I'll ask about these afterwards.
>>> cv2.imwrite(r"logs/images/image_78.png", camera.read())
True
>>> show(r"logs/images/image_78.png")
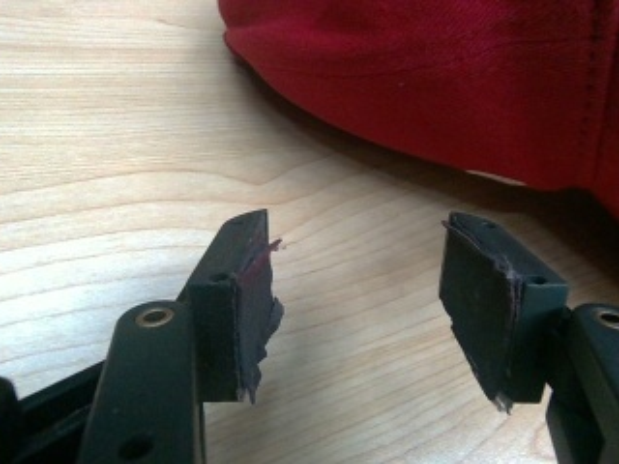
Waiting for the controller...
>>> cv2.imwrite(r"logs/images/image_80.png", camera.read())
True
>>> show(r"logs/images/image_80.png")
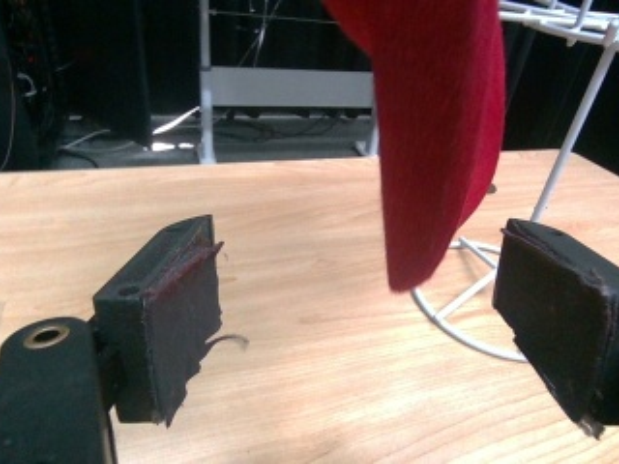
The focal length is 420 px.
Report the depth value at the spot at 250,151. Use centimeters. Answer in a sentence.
The distance from the camera to the spot at 250,151 is 183.7 cm.
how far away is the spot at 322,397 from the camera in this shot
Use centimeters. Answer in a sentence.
Relative to the camera, the spot at 322,397 sits at a depth of 24.5 cm.
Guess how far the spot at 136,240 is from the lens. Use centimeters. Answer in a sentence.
From the look of it, the spot at 136,240 is 34.7 cm from the camera.
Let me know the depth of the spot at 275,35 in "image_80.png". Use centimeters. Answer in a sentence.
The spot at 275,35 in "image_80.png" appears at a camera distance of 174.1 cm.
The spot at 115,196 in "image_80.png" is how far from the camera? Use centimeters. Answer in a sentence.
Relative to the camera, the spot at 115,196 in "image_80.png" sits at a depth of 39.7 cm.
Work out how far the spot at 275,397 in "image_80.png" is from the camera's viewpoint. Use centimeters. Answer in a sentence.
The depth of the spot at 275,397 in "image_80.png" is 24.3 cm.
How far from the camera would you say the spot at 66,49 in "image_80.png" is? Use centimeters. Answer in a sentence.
The camera sees the spot at 66,49 in "image_80.png" at a depth of 161.3 cm.
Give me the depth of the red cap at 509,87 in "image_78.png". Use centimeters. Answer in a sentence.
Along the camera's viewing axis, the red cap at 509,87 in "image_78.png" is 11.5 cm out.
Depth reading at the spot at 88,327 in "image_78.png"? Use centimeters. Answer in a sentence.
The spot at 88,327 in "image_78.png" has a depth from the camera of 11.8 cm.
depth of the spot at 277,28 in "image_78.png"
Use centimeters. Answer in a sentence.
Measured from the camera, the spot at 277,28 in "image_78.png" is 14.4 cm away.
